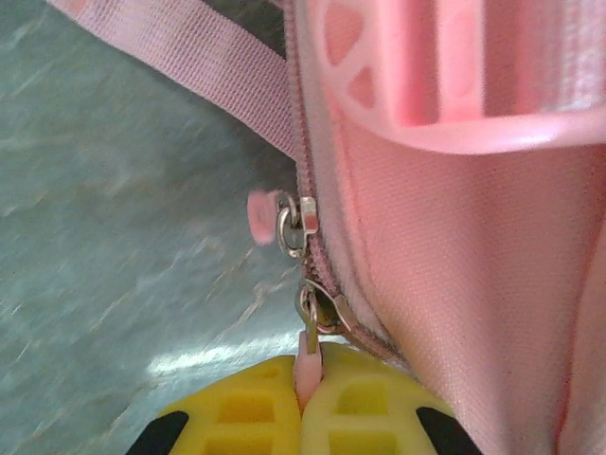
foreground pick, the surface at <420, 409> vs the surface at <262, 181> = The surface at <420, 409>.
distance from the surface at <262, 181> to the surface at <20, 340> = 10.5 cm.
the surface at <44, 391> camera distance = 13.9 cm.
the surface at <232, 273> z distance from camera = 14.8 cm.
